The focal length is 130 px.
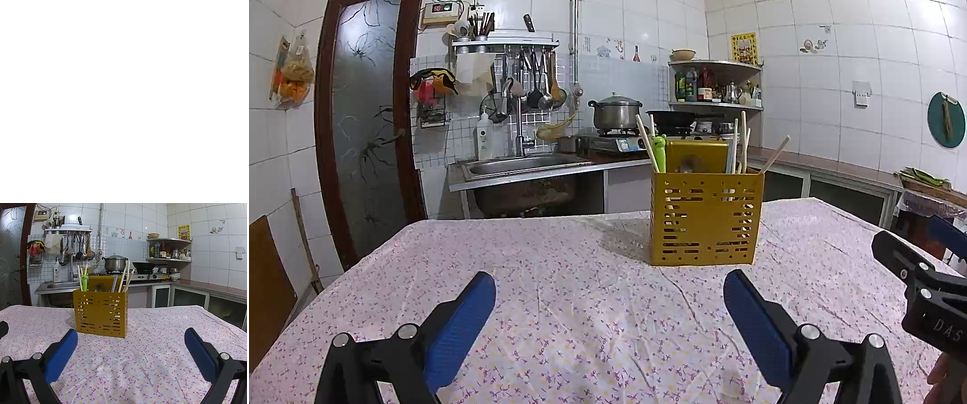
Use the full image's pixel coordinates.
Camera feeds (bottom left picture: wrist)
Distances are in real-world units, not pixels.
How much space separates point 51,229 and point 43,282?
0.64m

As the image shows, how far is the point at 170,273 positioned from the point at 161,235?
0.78 m

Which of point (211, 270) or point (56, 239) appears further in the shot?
point (211, 270)

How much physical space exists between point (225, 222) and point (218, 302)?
119.3 cm

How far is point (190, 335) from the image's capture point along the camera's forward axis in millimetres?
94

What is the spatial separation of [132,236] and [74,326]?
177.2 centimetres

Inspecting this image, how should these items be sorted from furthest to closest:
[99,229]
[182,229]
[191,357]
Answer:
[182,229]
[99,229]
[191,357]

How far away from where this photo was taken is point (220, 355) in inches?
2.41

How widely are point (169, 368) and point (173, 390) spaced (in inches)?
2.27

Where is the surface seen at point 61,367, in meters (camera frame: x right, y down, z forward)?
(-0.046, 0.048, 0.079)

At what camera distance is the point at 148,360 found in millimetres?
264

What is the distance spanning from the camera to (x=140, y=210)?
1.71m

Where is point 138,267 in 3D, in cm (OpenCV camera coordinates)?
(19.0, -45.9, 159.6)

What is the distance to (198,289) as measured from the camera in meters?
1.25

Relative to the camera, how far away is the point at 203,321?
0.43 meters

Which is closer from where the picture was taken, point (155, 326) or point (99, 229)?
point (155, 326)

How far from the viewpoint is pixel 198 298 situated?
4.207 ft

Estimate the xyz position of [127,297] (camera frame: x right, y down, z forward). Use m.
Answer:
(0.010, -0.016, 0.366)

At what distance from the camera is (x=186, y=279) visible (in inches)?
75.96

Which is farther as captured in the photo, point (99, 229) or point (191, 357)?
point (99, 229)

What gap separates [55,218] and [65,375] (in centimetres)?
162.6

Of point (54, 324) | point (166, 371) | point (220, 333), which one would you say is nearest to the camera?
point (166, 371)

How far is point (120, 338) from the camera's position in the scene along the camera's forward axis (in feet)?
1.17
